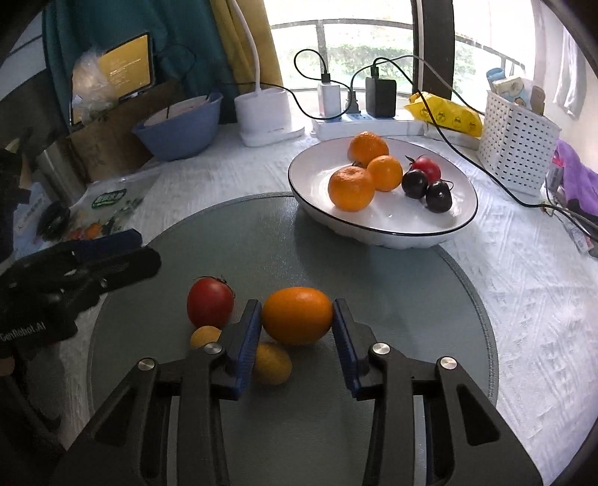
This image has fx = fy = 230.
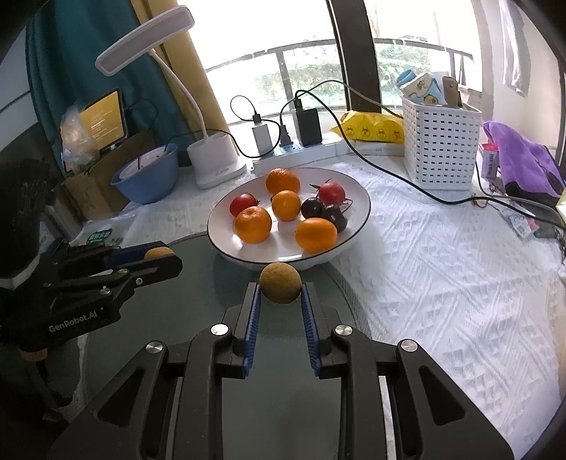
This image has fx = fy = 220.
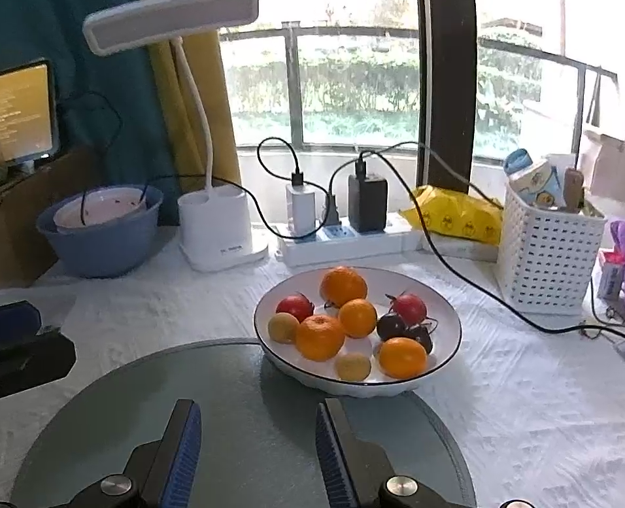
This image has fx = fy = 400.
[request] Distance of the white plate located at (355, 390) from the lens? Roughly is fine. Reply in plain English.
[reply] I'd say 10 inches.
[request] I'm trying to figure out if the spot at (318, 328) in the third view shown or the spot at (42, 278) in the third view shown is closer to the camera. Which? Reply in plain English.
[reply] The spot at (318, 328) in the third view shown is closest.
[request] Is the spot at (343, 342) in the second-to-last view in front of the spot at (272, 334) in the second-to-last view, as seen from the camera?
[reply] Yes
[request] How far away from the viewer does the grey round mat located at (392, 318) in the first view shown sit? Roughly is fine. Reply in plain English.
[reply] Estimated at 5 inches.
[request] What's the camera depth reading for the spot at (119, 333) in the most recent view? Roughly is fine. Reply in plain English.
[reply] 14 inches.
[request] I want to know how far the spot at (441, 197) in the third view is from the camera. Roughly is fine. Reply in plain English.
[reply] Close to 19 inches.
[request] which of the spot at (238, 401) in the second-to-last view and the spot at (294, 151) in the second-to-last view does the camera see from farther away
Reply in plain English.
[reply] The spot at (294, 151) in the second-to-last view is further away.
